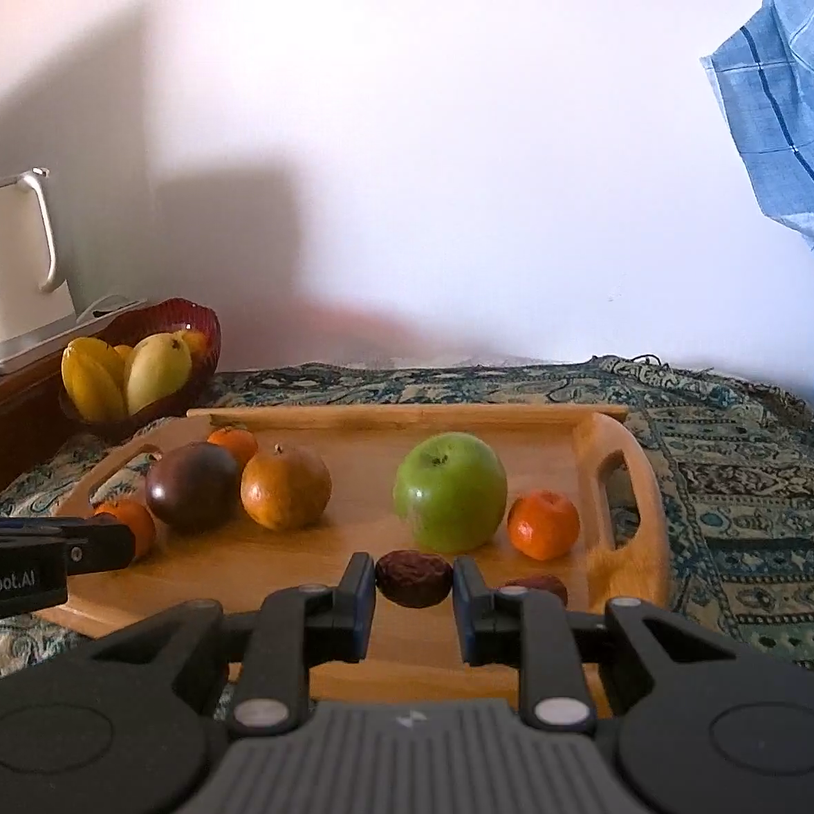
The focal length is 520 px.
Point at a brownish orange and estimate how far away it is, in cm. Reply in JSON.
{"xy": [544, 523], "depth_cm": 24.1}
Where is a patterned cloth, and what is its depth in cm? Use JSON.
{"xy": [794, 554], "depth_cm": 23.5}
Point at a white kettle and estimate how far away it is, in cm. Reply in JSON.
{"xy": [18, 294], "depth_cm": 51.0}
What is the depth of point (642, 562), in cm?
20.8
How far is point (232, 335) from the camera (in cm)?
74.9
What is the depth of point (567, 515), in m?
0.242
